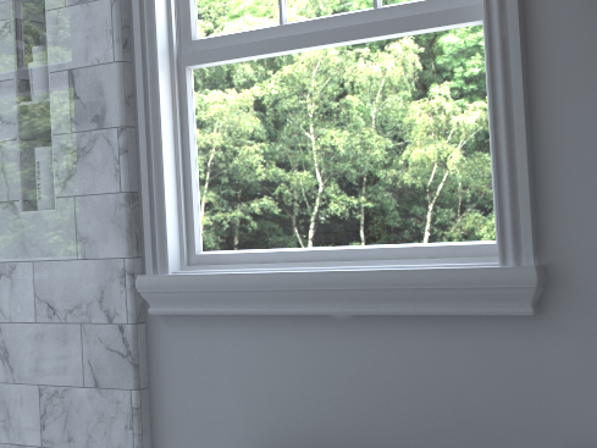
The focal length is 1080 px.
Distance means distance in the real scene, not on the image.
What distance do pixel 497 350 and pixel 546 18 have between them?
667 mm

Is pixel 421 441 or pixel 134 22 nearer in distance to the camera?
pixel 421 441

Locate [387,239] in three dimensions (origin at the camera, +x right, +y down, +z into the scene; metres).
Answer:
(1.19, 0.21, 14.57)

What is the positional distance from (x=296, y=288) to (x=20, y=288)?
3.11 metres

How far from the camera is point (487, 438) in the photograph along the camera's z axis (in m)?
2.21

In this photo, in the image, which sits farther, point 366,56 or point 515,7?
point 366,56

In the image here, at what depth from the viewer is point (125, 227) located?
8.73 feet

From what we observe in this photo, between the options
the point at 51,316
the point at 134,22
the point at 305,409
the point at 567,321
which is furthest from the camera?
the point at 51,316

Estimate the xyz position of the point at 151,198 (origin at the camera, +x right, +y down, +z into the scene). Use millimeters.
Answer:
(-359, -63, 2643)

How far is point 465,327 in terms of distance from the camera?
2.23 metres

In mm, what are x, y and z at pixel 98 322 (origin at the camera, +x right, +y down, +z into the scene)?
(-985, 486, 5329)

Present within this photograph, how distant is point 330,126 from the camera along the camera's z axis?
14.9 metres

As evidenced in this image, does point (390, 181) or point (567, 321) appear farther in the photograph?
point (390, 181)

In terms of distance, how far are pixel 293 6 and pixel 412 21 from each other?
43.8ft

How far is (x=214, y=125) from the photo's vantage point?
15202 millimetres

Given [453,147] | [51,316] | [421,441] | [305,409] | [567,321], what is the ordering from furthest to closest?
[453,147] > [51,316] > [305,409] > [421,441] > [567,321]

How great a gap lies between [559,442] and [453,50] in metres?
13.0

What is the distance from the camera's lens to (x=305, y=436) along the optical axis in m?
2.45

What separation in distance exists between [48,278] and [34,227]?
11.0 inches

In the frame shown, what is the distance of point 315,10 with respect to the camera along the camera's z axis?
15308mm

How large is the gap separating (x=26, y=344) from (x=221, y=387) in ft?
9.03

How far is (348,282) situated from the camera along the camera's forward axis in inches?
91.2

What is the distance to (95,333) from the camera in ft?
17.4
